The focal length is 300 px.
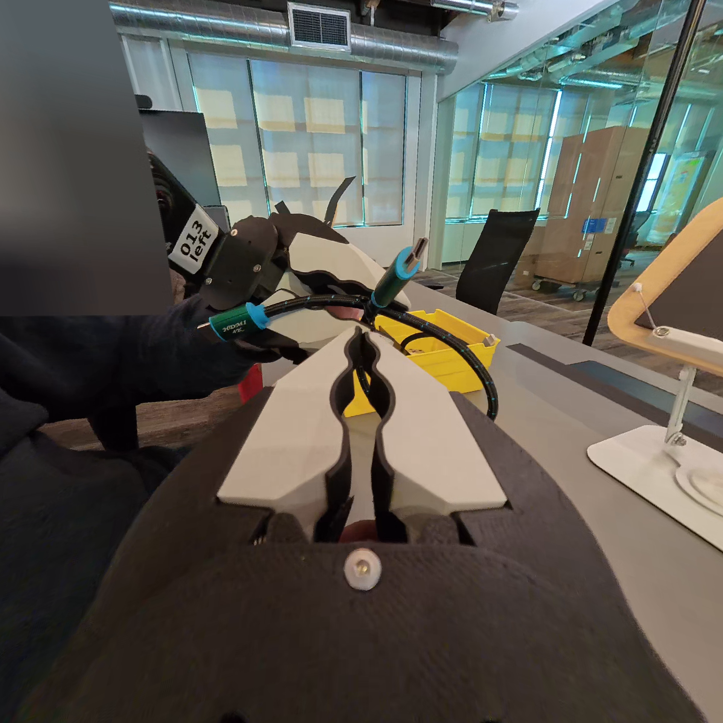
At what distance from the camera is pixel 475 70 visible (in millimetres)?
3685

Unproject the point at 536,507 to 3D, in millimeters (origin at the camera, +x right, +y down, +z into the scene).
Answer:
(36, 30, 63)

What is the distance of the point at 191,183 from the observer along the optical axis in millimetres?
2960

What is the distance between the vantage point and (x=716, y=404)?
507mm

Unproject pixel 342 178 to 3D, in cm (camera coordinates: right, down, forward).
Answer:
(-29.2, -286.2, 474.8)

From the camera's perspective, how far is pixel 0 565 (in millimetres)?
168

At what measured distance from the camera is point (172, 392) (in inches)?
14.56

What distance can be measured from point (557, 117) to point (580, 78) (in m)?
0.449

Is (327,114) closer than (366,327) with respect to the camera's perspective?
No

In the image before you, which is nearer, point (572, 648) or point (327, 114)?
point (572, 648)

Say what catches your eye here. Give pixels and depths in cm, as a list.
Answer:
- grey table (567,391): 55.4 cm
- yellow bin (450,363): 50.7 cm
- black wood-edged panel (688,281): 34.8 cm

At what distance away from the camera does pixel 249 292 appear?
201mm

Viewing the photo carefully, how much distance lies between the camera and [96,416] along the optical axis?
432mm

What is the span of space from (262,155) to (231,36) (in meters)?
1.188

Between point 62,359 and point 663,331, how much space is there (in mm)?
631

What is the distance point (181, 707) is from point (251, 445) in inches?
1.76

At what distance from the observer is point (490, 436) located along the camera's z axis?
79mm
